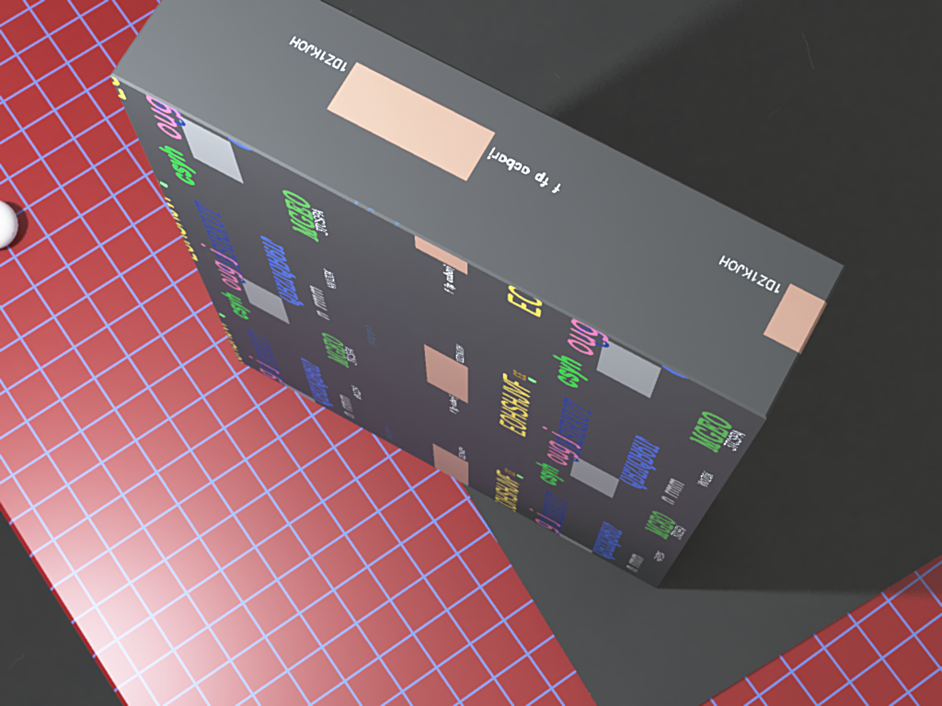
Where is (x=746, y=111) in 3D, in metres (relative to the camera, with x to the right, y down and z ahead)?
(0.133, -0.116, 0.826)

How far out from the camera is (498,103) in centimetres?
50.3

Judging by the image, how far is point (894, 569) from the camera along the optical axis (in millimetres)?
761

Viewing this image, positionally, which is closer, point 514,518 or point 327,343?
point 327,343

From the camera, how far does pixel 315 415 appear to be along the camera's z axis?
2.570 feet

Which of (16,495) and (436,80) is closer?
(436,80)

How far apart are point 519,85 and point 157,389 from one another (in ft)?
0.743

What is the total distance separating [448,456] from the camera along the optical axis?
73.7 centimetres

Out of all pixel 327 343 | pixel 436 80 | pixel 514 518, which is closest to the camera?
pixel 436 80

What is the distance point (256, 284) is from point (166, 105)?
14.6cm

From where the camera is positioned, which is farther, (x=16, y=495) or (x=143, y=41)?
(x=16, y=495)

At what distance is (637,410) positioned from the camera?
0.532 meters

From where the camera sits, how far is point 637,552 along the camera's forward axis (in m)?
0.714

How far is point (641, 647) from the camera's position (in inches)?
29.55

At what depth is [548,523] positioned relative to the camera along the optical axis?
753 millimetres

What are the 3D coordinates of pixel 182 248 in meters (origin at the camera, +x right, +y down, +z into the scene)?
(-0.136, -0.049, 0.807)

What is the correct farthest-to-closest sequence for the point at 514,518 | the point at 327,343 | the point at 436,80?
the point at 514,518, the point at 327,343, the point at 436,80

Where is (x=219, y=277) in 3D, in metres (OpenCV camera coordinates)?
(-0.097, -0.029, 0.661)

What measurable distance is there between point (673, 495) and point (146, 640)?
0.274m

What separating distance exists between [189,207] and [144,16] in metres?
0.282

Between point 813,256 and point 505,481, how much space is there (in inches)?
10.24

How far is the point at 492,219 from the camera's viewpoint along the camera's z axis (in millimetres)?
493

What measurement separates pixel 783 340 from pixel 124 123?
0.441 m
